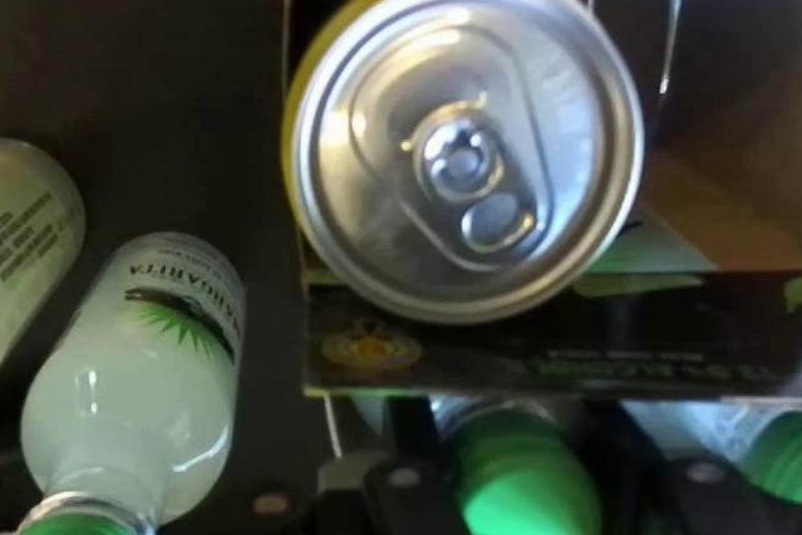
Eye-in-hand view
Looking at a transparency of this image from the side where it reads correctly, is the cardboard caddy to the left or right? right
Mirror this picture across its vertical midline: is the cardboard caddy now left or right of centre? left
